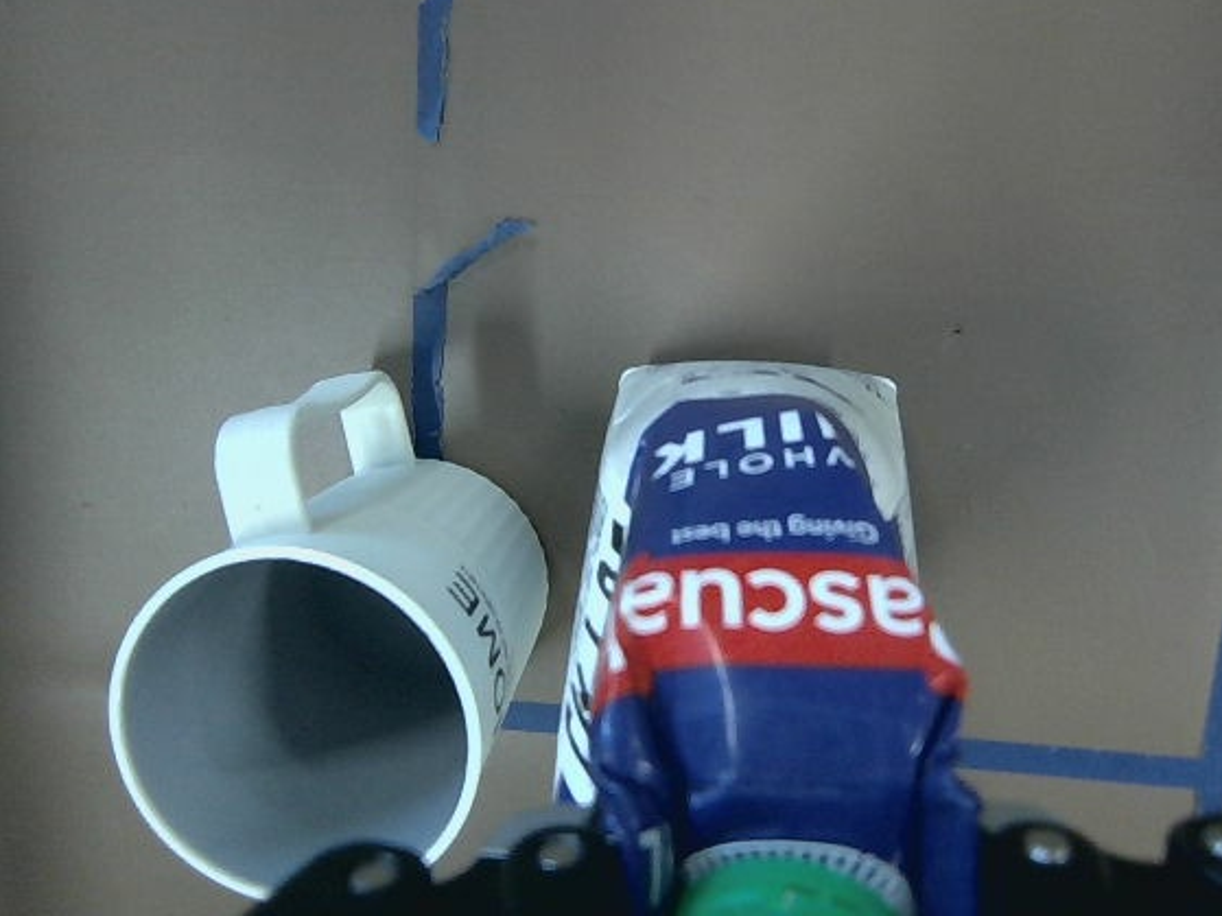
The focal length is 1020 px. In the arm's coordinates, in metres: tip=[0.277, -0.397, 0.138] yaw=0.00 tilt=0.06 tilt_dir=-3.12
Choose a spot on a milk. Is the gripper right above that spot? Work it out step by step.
Milk: pixel (764, 608)
Where the gripper would land: (741, 757)
Error right in the picture ≈ 0.004 m
Error up in the picture ≈ 0.028 m
Picture right, in the arm's axes = (cos(yaw), sin(yaw)) = (cos(0.00), sin(0.00)) = (1.000, 0.000)
Picture up, in the arm's axes = (-sin(yaw), cos(yaw)) = (0.000, 1.000)
Move = error right * picture right + error up * picture up = 0.004 * (1.000, 0.000) + 0.028 * (0.000, 1.000) = (0.004, 0.028) m
New position = tip + move = (0.277, -0.397) + (0.004, 0.028) = (0.281, -0.369) m
Distance to move = sqrt(0.004^2 + 0.028^2) = 0.028 m
Lined up (within 0.02 m)? 0.028 >= 0.02, so no
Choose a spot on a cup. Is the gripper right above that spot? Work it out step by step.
Cup: pixel (322, 711)
Where the gripper would land: (741, 757)
Error right in the picture ≈ -0.116 m
Error up in the picture ≈ -0.043 m (measured parallel to the ground, though from here the point appears above the landing spot)
Picture right, in the arm's axes = (cos(yaw), sin(yaw)) = (cos(0.00), sin(0.00)) = (1.000, 0.000)
Picture up, in the arm's axes = (-sin(yaw), cos(yaw)) = (0.000, 1.000)
Move = error right * picture right + error up * picture up = -0.116 * (1.000, 0.000) + (-0.043) * (0.000, 1.000) = (-0.116, -0.043) m
New position = tip + move = (0.277, -0.397) + (-0.116, -0.043) = (0.161, -0.440) m
Distance to move = sqrt((-0.116)^2 + (-0.043)^2) = 0.124 m
Lined up (within 0.02 m)? 0.124 >= 0.02, so no
